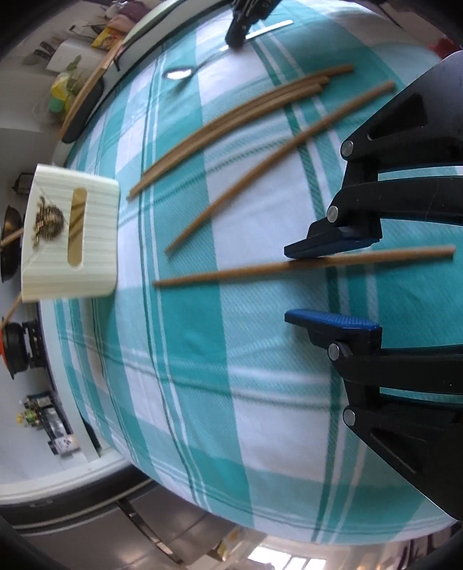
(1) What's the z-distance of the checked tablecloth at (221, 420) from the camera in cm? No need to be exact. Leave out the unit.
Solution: 16
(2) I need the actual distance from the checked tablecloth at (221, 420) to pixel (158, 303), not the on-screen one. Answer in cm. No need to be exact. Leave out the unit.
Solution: 12
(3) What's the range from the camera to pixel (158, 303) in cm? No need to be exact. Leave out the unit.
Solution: 20
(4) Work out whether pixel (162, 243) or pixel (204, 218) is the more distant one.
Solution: pixel (162, 243)
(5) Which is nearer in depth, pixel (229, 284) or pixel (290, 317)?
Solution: pixel (290, 317)
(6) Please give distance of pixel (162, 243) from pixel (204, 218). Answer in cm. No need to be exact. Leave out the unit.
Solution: 6
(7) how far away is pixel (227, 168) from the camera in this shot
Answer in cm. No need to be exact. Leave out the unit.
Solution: 15
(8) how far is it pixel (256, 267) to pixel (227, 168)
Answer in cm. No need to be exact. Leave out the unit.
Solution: 8
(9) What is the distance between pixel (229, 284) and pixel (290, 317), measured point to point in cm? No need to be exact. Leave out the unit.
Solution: 6
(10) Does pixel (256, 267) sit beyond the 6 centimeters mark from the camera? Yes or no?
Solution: yes
